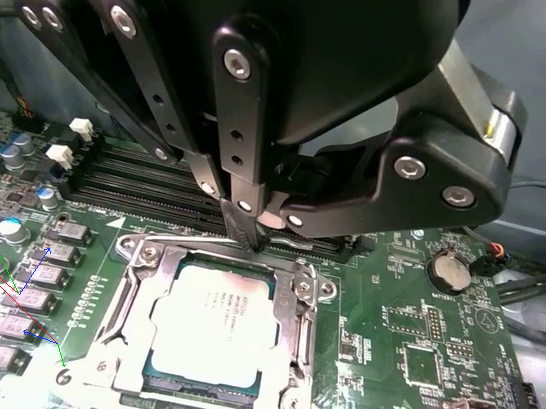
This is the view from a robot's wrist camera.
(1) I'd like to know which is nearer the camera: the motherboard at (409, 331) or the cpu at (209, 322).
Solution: the cpu
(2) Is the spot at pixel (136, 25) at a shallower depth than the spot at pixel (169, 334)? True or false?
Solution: true
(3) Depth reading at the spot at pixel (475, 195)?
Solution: around 0.072 m
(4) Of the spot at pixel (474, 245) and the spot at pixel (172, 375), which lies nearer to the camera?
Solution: the spot at pixel (172, 375)
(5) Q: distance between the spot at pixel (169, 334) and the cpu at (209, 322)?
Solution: around 0.016 m
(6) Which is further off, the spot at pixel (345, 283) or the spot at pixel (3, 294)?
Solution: the spot at pixel (345, 283)
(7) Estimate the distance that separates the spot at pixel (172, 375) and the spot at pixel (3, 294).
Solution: around 0.075 m
